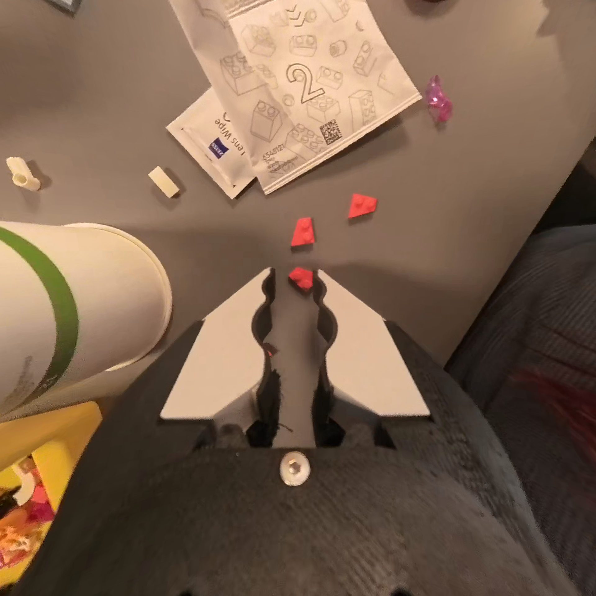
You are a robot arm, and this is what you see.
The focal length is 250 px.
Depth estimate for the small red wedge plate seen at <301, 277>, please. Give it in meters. 0.166
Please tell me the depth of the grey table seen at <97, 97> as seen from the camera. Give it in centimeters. 14.3
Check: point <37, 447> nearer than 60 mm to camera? Nope
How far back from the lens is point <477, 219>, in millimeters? 180
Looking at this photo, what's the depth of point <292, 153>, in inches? 6.1
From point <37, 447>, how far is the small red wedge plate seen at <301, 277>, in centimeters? 14.7
